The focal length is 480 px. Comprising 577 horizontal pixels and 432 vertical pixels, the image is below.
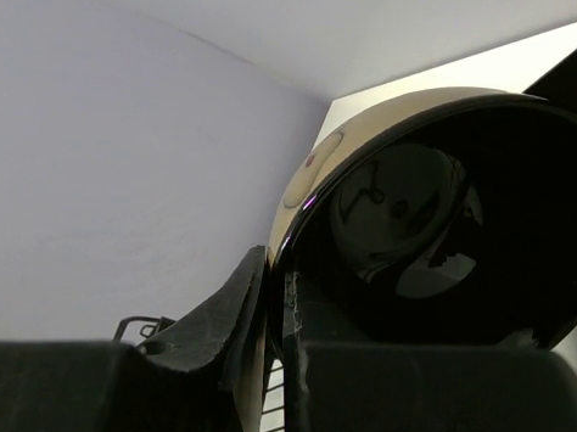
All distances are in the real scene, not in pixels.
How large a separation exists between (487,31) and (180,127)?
48.2 centimetres

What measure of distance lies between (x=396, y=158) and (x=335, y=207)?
0.03m

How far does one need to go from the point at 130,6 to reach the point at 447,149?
23.62 inches

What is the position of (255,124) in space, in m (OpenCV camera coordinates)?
(-0.049, -0.134, 0.699)

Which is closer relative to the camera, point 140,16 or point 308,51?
point 308,51

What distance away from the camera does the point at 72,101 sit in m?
0.65

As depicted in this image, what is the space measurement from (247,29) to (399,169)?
0.40 m

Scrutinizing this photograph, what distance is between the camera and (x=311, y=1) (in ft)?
1.16

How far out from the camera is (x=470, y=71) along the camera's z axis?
1.049 feet

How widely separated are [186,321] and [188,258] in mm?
629

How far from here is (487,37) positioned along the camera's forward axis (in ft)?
0.94

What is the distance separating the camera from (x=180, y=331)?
8.5 cm

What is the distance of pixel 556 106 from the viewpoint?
11.6 cm

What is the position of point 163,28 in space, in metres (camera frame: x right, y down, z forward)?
(-0.173, -0.260, 0.655)

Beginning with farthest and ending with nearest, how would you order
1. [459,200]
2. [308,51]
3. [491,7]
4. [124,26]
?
[124,26], [308,51], [491,7], [459,200]

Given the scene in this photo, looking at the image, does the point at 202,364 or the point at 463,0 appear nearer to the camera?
the point at 202,364

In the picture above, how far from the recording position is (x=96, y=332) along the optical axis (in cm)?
69.1

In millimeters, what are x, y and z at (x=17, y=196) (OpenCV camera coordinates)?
(-366, -27, 647)

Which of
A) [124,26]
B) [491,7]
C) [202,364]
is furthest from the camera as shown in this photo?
[124,26]

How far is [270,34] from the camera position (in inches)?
19.12

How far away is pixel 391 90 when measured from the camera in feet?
1.48

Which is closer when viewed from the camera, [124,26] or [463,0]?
[463,0]

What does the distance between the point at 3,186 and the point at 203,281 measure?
0.30 m
